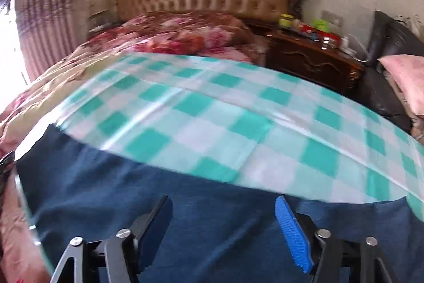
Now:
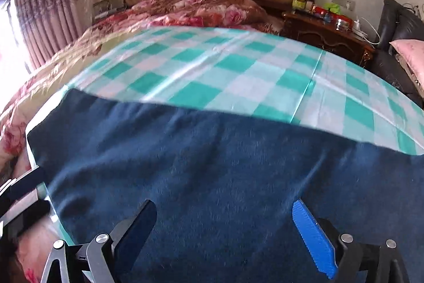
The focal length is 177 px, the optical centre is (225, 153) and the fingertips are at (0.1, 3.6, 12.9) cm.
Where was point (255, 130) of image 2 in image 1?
[189, 189]
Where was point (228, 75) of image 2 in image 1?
[181, 120]
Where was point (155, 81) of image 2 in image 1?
[119, 123]
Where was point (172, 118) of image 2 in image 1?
[122, 171]
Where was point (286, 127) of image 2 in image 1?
[220, 187]
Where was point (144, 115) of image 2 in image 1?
[104, 164]
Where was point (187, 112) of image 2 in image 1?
[134, 166]
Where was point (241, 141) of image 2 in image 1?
[176, 199]
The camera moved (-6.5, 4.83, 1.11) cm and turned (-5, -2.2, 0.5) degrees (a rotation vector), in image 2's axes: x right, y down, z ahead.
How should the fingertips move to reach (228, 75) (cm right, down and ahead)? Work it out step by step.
Match in image 1: (181, 120)
Lens distortion: small
Corrected for the turn = (181, 120) rotated by (5, 2.2, -0.5) degrees = (187, 104)
Shift in x = 187 - 228 = -41 px
Pixels from centre = 187 - 225 = -38 px
Depth = (focal length · move right - pixels from centre · move ahead) / shift = (177 · (-6.5) - (-38) · 1.11) / (-41) = (-1150.5 - (-42.18)) / (-41) = -1108.32 / (-41) = 27.0 cm
Right of the camera ≈ 0.4 cm
Down from the camera ≈ -12.8 cm
Offset = (right, down, depth) - fingertips = (0.4, -12.8, 27.0) - (0.1, 3.6, 12.9) = (0.3, -16.4, 14.1) cm
Would the fingertips close on that exact spot? no
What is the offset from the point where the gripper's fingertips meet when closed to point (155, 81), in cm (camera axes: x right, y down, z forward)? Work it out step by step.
Match in image 1: (119, 123)
Lens distortion: too large to triangulate
Estimated depth ≈ 27.4 cm
Right of the camera ≈ -12.3 cm
Down from the camera ≈ -12.6 cm
Offset = (right, down, depth) - fingertips = (-12.3, -12.6, 27.4) - (0.1, 3.6, 12.9) = (-12.4, -16.2, 14.5) cm
Would the fingertips close on that exact spot? no
